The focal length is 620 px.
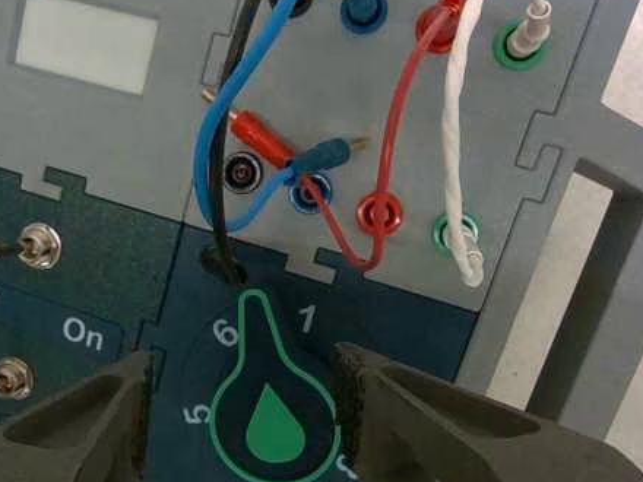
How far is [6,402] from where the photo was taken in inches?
8.73

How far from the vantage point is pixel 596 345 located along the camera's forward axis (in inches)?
7.94

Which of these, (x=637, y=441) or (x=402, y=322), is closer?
(x=402, y=322)

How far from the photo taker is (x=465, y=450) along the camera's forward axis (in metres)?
0.089

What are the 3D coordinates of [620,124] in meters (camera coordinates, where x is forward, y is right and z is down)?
(0.193, 0.083, -0.033)

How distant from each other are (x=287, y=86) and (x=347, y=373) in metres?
0.103

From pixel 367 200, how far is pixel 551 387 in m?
0.086

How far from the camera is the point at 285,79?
0.198 m

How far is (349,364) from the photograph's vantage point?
0.130 meters

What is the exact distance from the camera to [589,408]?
0.670ft

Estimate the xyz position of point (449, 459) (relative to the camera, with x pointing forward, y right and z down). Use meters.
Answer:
(0.092, 0.018, 0.031)

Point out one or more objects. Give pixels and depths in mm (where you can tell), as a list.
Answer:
- loose black plug (225, 265)
- dark empty socket (241, 173): 201 mm
- green knob (271, 414): 191 mm

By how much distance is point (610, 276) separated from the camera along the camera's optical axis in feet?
0.667

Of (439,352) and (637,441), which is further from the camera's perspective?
(637,441)

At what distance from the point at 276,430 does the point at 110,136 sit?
11.2cm

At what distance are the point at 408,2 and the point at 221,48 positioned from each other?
0.058 m

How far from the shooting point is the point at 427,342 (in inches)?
8.09

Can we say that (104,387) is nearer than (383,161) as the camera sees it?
Yes
